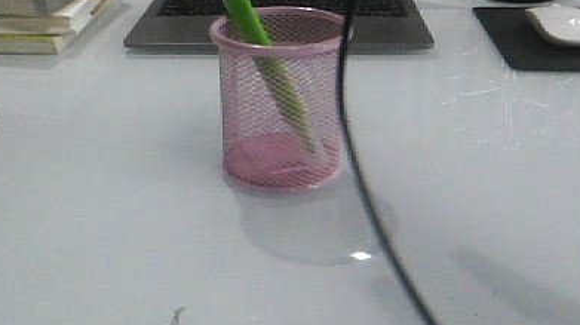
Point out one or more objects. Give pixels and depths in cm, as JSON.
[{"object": "bottom pale book", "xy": [51, 45], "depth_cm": 70.5}, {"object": "white computer mouse", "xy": [574, 25], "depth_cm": 70.5}, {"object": "middle white book", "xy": [68, 18], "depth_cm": 71.3}]
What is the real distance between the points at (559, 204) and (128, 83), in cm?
37.4
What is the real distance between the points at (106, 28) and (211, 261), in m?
0.467
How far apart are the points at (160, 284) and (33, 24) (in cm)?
41.3
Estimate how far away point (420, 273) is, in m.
0.392
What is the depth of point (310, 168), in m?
0.459
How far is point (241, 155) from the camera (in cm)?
46.2
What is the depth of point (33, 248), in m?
0.415
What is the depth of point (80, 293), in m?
0.378
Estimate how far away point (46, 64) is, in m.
0.703
